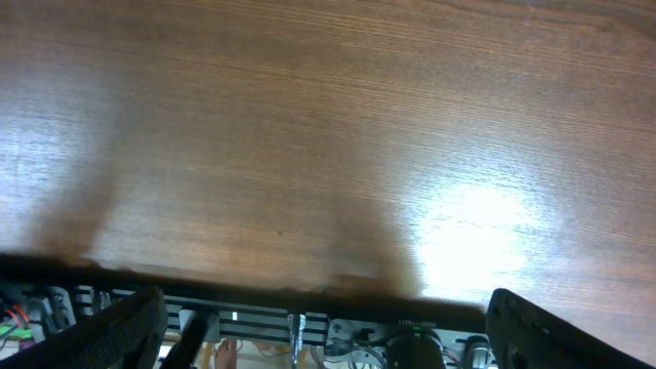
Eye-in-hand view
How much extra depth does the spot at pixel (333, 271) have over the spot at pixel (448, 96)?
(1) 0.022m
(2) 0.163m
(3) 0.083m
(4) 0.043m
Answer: 3
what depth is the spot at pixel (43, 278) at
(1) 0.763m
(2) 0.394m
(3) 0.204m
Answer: 2
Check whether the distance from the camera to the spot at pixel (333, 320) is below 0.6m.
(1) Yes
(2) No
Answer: 1
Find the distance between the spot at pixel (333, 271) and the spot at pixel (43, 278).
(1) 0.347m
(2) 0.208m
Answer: 1
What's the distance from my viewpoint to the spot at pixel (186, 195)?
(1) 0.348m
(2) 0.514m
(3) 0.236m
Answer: 1
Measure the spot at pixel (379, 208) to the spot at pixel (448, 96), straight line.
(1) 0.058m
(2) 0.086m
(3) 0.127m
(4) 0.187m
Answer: 3
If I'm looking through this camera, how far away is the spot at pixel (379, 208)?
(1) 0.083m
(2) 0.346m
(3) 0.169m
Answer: 2
